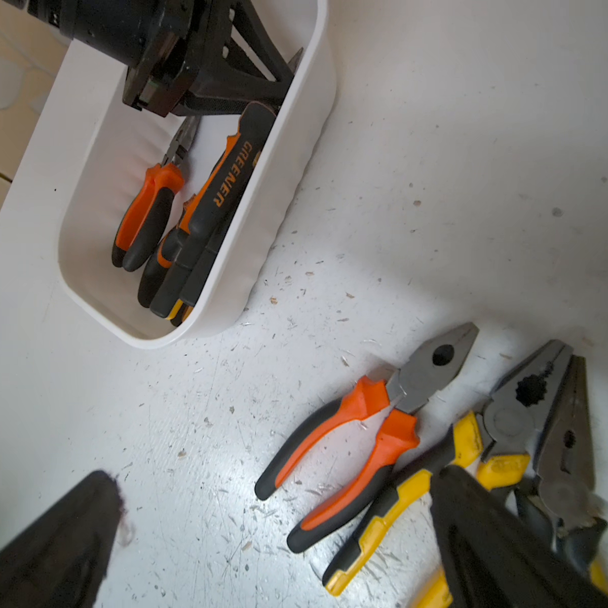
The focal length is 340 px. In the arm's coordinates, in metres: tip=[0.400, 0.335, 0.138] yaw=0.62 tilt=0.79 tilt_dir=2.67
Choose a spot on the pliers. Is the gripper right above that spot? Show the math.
Pliers: at (434, 364)
Where the gripper would land: (358, 430)
Error right in the picture ≈ 0.046 m
Error up in the picture ≈ 0.036 m
Picture right, in the arm's axes = (cos(yaw), sin(yaw)) = (cos(0.62), sin(0.62)) = (0.814, 0.581)
Picture up, in the arm's axes = (-sin(yaw), cos(yaw)) = (-0.581, 0.814)
Move = error right × picture right + error up × picture up = 0.046 × (0.814, 0.581) + 0.036 × (-0.581, 0.814) = (0.017, 0.056) m
Goal = tip + move = (0.400, 0.335) + (0.017, 0.056) = (0.417, 0.391) m
Length of the move = √(0.017² + 0.056²) = 0.059 m
Lined up (within 0.02 m)? 0.059 ≥ 0.02, so no
